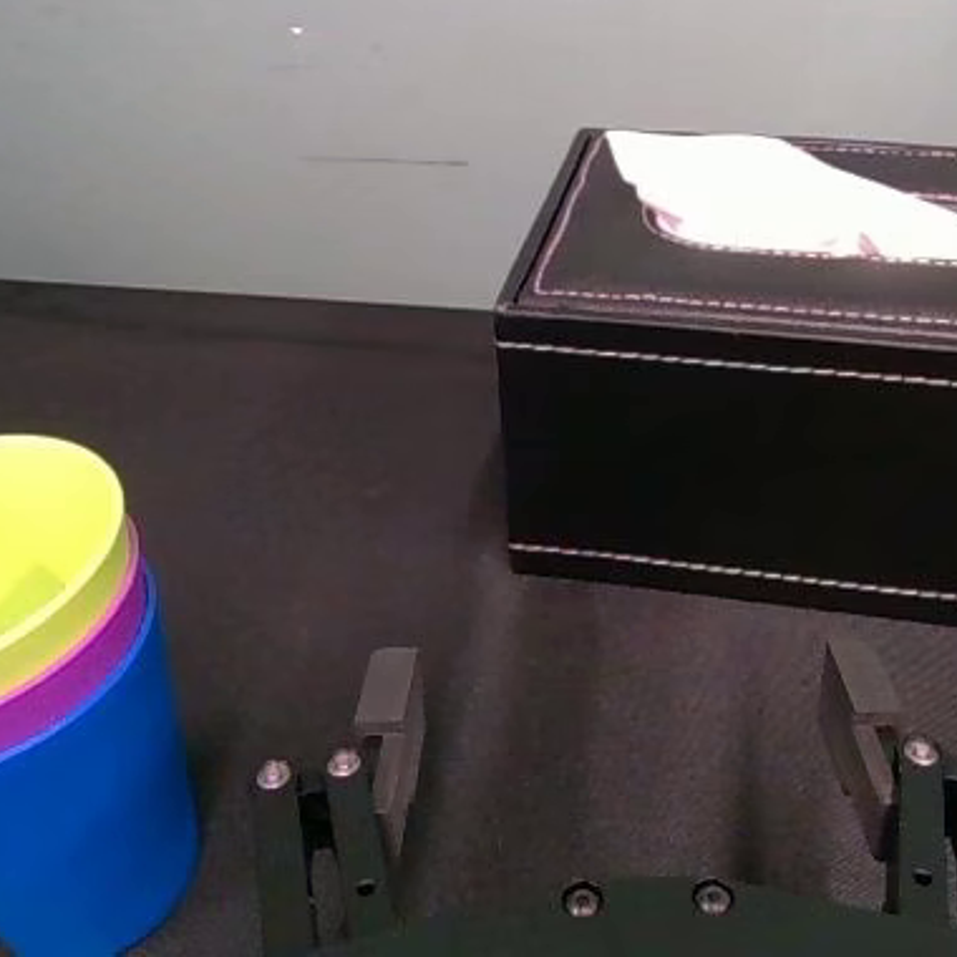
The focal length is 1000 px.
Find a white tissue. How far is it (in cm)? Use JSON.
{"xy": [726, 190], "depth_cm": 28.4}
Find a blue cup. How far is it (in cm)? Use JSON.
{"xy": [59, 837], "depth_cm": 18.3}
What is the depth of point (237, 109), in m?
0.685
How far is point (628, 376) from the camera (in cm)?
25.6
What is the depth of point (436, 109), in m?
0.657
